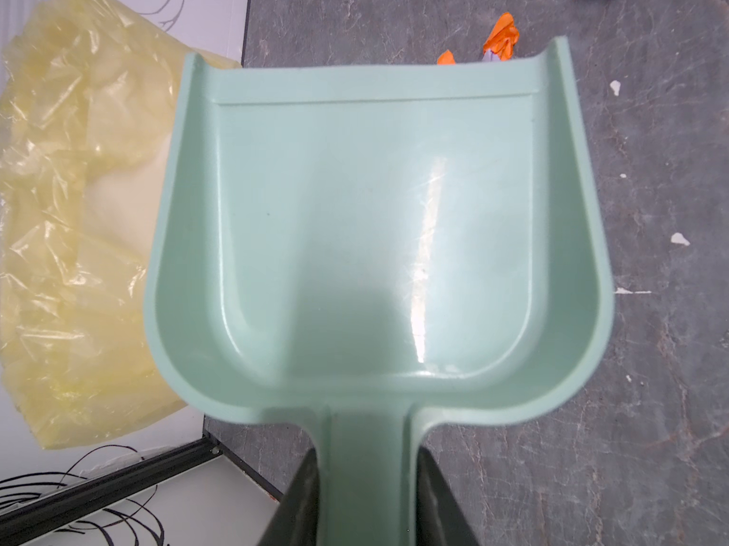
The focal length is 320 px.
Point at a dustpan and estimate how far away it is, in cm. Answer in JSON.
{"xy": [376, 227], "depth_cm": 12.4}
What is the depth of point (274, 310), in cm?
12.3
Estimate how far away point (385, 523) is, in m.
0.08
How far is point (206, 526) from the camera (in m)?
0.47
